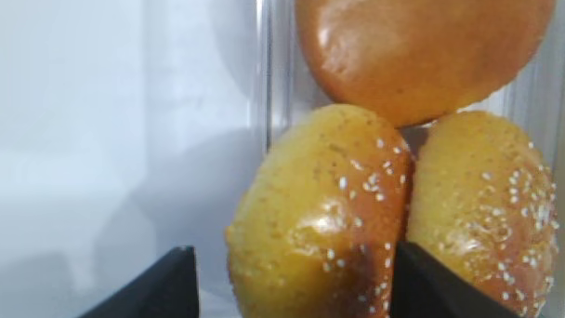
gripper move toward the sesame bun @ (318, 249):
6 millimetres right, 13 millimetres up and 2 millimetres forward
